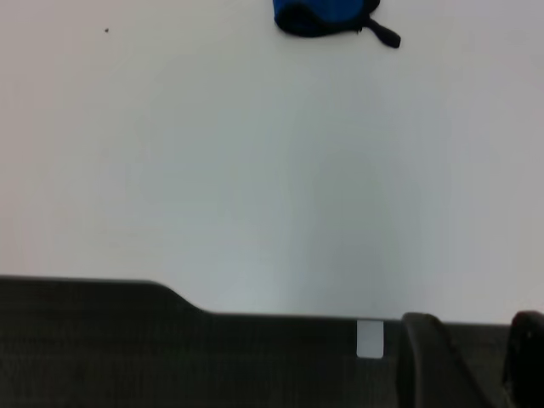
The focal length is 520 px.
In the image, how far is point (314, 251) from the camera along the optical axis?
45.5 cm

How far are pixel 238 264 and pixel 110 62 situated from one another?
235 mm

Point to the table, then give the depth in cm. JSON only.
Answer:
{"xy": [255, 170], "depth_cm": 47.6}

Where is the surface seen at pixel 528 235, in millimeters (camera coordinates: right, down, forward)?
(230, 24, 460)

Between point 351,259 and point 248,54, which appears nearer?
point 351,259

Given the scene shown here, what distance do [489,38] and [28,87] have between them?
1.474 feet

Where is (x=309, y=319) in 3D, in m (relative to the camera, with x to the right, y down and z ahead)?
(0.036, 0.094, 0.439)

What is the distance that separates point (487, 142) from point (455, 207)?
73 millimetres

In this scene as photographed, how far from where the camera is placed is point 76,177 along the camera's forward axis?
0.472 m

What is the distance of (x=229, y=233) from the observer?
45.9 cm

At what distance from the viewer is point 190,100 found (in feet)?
1.623

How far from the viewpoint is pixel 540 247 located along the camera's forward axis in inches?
18.00

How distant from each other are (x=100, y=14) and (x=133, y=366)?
55.4cm

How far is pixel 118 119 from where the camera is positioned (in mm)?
488

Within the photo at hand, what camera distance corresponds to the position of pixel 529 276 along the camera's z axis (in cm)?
45.0

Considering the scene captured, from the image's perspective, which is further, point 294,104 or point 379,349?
point 294,104

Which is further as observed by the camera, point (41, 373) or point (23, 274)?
point (41, 373)

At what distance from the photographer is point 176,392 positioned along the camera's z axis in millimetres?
828
